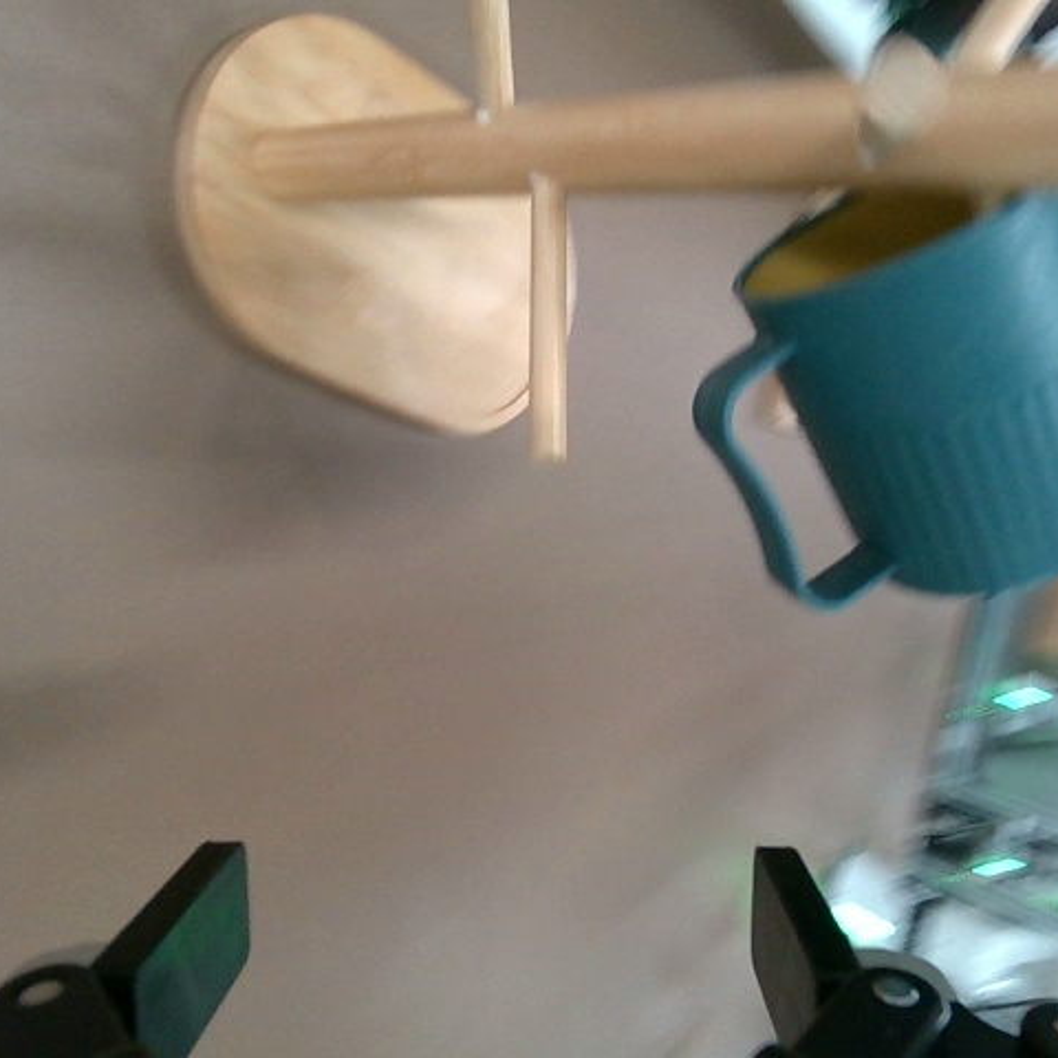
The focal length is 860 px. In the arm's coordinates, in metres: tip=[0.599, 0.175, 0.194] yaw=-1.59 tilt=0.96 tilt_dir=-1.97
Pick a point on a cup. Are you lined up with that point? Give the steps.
Cup: pixel (935, 340)
Going straight down, the gripper lands at: (35, 596)
Gap right in the picture ≈ 0.104 m
Gap up in the picture ≈ 0.087 m
Picture right, in the arm's axes = (cos(yaw), sin(yaw)) = (cos(-1.59), sin(-1.59)) = (-0.019, -1.000)
Picture up, in the arm's axes = (-sin(yaw), cos(yaw)) = (1.000, -0.019)
Move = gap right × picture right + gap up × picture up = 0.104 × (-0.019, -1.000) + 0.087 × (1.000, -0.019) = (0.085, -0.106) m
Target = tip + move = (0.599, 0.175) + (0.085, -0.106) = (0.684, 0.069) m
Distance to move = √(0.085² + (-0.106)²) = 0.136 m
Lined up (within 0.02 m)? 0.136 ≥ 0.02, so no
